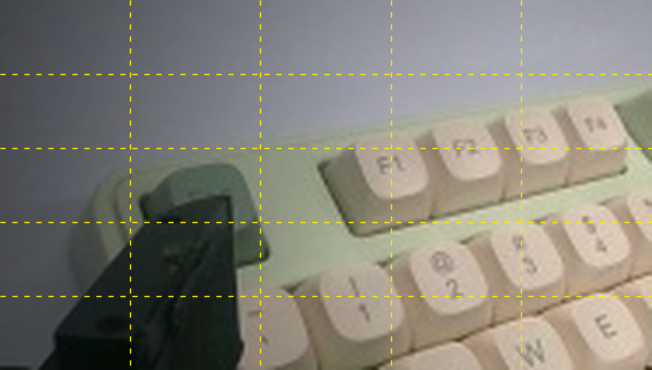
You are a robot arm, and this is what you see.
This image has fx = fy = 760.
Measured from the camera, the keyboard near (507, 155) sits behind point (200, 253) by 8.1 cm.
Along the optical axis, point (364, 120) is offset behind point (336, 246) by 7.2 cm.
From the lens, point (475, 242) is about 15.0 cm away.
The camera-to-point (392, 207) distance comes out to 15.1 cm.
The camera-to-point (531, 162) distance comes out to 16.4 cm.
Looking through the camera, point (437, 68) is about 24.6 cm away.
